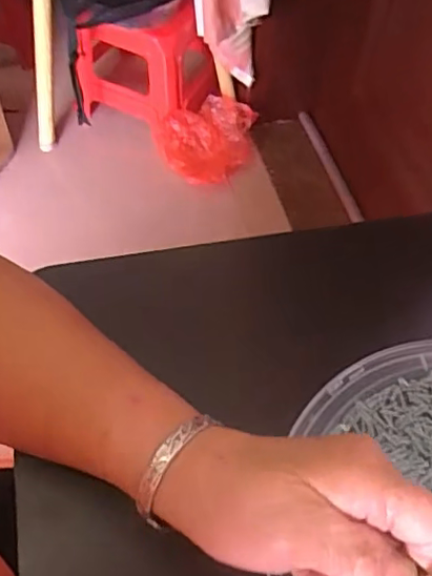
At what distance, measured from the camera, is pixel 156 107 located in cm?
154.5

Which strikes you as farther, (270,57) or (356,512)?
(270,57)

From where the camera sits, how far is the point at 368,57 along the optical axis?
136.7cm

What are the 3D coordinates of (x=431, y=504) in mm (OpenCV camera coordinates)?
(85, 85, 236)

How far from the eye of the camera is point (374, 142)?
154.9 centimetres

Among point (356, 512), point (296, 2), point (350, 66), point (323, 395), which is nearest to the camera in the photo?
point (356, 512)

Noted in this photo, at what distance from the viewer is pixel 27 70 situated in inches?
65.06

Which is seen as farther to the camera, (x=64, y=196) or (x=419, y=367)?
(x=64, y=196)

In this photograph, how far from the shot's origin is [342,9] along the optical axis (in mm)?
1327

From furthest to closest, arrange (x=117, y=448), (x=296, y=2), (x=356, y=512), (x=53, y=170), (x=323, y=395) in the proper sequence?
(x=53, y=170)
(x=296, y=2)
(x=323, y=395)
(x=117, y=448)
(x=356, y=512)

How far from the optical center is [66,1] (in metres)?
1.329

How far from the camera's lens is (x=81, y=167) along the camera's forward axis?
61.67 inches

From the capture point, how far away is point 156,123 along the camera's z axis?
1.548 m

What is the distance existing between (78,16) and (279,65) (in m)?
0.470

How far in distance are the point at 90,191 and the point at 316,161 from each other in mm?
607

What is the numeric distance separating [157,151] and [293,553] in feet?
4.549

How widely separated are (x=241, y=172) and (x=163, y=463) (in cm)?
130.9

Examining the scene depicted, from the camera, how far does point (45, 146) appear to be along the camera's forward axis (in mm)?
1557

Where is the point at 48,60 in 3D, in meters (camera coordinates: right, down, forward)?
(-0.385, -0.527, 1.450)

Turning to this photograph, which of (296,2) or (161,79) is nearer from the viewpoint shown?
(296,2)

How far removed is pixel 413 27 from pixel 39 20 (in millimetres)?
809

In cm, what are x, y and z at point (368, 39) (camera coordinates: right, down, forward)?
(33.6, -54.6, 133.8)

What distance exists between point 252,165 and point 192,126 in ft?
0.566
